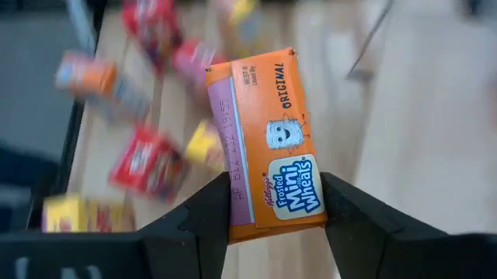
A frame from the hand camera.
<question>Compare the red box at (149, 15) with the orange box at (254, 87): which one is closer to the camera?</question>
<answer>orange box</answer>
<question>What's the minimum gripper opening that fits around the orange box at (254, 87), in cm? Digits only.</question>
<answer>3.1</answer>
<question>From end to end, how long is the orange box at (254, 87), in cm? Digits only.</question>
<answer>6.4</answer>
